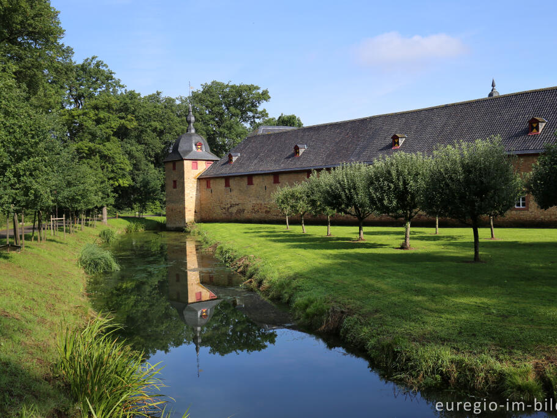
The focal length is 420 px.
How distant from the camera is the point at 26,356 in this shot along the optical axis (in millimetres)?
6258

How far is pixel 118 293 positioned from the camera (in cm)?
1298

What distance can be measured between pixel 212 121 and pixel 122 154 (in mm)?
20612

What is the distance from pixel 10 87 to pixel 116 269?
288 inches

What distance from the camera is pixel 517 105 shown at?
78.5 ft

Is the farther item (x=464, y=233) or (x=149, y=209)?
(x=149, y=209)

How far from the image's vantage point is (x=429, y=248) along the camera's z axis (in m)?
15.4

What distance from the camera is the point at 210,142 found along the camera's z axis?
58277 millimetres

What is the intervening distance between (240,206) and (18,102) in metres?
24.1

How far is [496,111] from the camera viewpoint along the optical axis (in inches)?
965

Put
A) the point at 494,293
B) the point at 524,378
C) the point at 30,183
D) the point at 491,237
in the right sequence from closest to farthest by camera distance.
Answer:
the point at 524,378
the point at 494,293
the point at 30,183
the point at 491,237

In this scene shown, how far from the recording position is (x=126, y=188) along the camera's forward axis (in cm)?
4536

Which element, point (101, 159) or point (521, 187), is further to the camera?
point (101, 159)

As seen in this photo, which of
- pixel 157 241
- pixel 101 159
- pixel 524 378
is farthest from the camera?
pixel 101 159

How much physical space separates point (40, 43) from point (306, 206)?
16075 mm

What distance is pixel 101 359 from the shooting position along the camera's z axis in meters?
5.85

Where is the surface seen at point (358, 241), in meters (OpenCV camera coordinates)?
(3.48, 1.42, 18.18)

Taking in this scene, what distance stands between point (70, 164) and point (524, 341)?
22571 mm

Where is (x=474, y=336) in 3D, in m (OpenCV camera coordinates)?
(3.19, 2.07, 6.81)

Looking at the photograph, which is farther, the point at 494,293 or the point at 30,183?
the point at 30,183

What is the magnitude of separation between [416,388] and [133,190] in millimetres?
43854

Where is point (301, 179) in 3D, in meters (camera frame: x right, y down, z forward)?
(1.66, -2.13, 30.79)

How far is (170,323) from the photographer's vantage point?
10.6 metres
